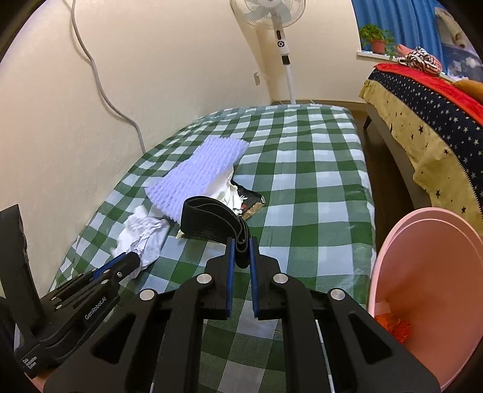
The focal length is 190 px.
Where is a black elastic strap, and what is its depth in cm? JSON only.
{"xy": [205, 217], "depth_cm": 13.2}
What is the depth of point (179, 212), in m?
0.20
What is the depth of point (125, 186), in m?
0.32
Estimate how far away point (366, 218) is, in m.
0.16
